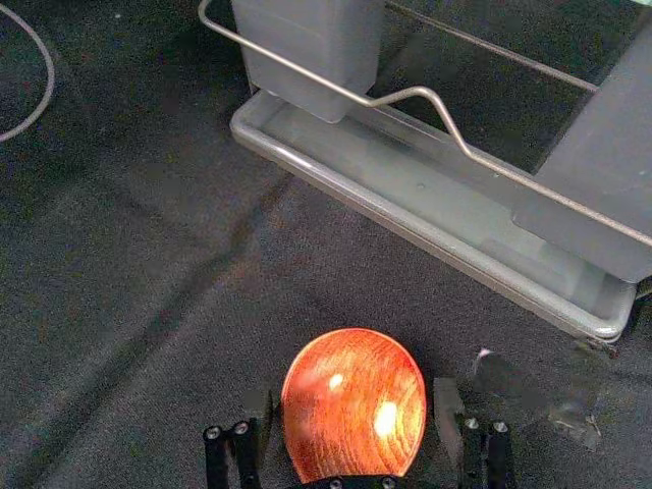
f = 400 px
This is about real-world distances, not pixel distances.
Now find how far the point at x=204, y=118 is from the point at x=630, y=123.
22.8 cm
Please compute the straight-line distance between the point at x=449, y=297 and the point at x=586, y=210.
8.5 cm
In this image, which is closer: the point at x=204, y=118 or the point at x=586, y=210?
the point at x=586, y=210
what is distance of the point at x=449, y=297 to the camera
21.0 cm
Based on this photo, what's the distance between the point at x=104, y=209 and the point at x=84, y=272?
4.0 cm
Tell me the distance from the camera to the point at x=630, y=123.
11.7 cm
